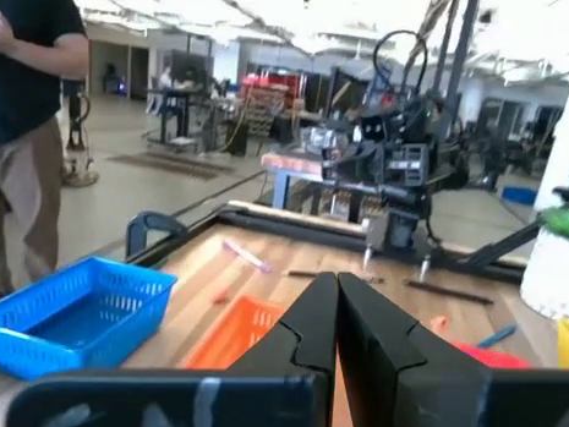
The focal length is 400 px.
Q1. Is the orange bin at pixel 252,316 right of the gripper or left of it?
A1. Confirmed: left.

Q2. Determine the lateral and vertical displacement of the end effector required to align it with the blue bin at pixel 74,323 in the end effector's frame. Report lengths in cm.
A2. It's 25.6 cm to the left and 18.6 cm down in the gripper's frame.

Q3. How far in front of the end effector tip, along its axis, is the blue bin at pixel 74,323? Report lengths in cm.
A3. Approx. 25.7 cm.

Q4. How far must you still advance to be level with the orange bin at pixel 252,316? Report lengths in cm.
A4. About 26.0 cm along the axis.

